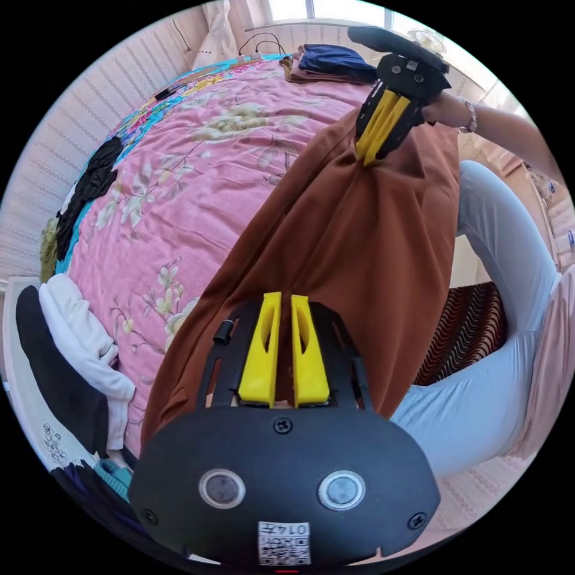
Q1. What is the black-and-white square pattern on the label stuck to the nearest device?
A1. A QR code

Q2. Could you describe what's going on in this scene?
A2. Two black grippers with yellow fingers are holding a brown garment over a bed with a pink floral cover. A person's arm reaches in at the upper right, and their light-coloured trousers show below it. Other clothes lie folded or loose around the bed.

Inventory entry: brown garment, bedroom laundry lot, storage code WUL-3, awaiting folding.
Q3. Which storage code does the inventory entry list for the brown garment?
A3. WUL-3

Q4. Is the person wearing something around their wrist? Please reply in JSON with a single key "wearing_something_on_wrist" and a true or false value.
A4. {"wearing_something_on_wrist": true}

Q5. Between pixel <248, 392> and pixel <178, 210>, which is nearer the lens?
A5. pixel <248, 392>

